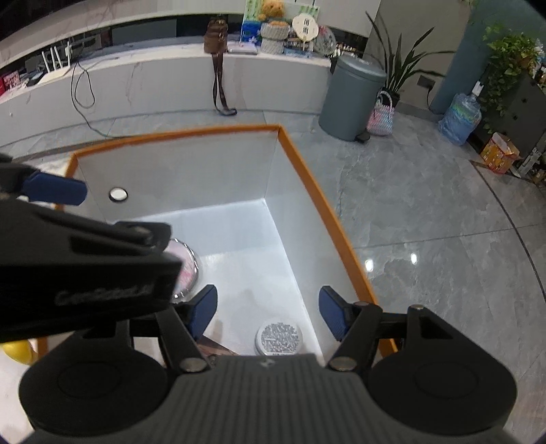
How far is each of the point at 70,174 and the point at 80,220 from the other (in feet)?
0.54

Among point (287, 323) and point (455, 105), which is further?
point (455, 105)

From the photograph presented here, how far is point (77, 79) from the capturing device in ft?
2.63

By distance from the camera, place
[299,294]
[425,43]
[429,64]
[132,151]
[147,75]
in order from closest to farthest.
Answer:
[132,151] < [299,294] < [147,75] < [425,43] < [429,64]

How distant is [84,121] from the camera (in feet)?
3.28

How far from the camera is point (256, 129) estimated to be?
231mm

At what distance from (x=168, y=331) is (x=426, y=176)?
1.41 m

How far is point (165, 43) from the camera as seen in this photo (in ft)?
3.39

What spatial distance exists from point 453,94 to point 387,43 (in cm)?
87.3

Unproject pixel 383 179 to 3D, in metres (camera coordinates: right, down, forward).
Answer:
(0.508, -0.222, 1.053)

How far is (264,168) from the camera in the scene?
277mm

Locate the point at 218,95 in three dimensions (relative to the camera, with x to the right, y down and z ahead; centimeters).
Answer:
(-25.0, -64.7, 110.5)

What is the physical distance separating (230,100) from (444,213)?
46.10 inches

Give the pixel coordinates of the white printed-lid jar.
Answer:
[279, 337]

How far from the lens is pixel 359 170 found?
1.06 meters

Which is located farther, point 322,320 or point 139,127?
point 139,127

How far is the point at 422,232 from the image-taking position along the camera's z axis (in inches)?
35.53

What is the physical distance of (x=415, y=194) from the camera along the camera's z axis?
1039 millimetres
